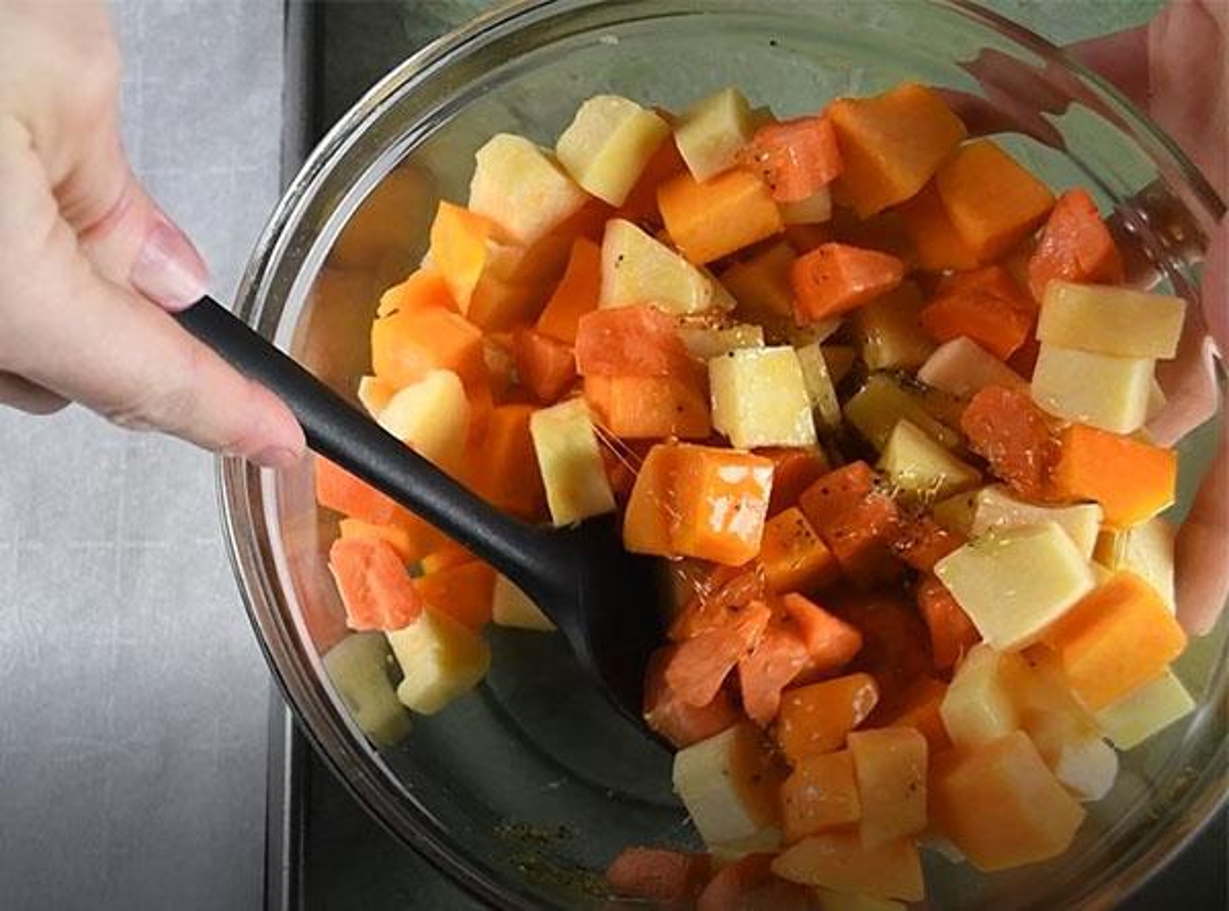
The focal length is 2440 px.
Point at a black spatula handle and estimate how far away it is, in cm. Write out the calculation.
Location: (377, 453)
Opposite edges: (185, 310), (549, 580)
Size in pixels = √((549 − 185)² + (580 − 310)²) = 453 px
Real size ≈ 10.0 cm
Depth = focal length × real size ÷ size in pixels = 2440 × 10.0 ÷ 453 = 53.9 cm
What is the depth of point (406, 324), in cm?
58.2
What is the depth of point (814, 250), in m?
0.583
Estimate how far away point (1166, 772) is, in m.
0.556
